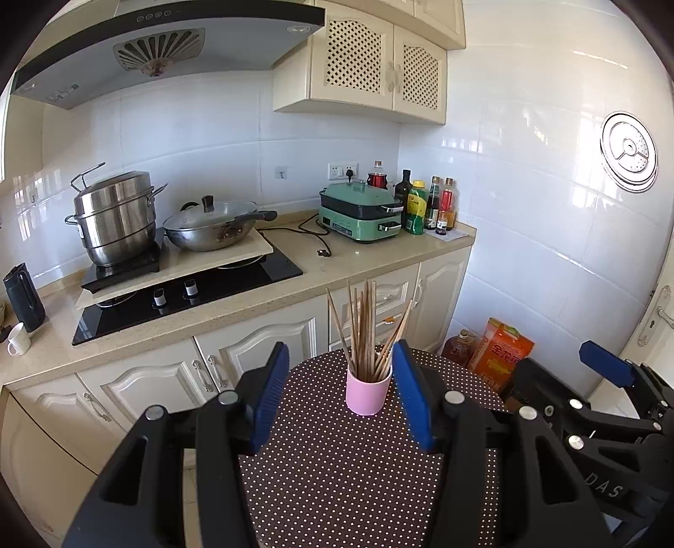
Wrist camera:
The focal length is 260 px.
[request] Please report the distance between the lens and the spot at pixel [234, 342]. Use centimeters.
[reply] 64.9
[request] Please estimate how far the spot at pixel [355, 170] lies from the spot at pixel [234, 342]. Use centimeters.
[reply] 103.7
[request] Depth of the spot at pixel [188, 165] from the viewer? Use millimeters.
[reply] 830
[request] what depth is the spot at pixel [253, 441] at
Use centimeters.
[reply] 6.6
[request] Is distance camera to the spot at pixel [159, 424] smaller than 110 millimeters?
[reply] Yes
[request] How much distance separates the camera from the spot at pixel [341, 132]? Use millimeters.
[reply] 1123
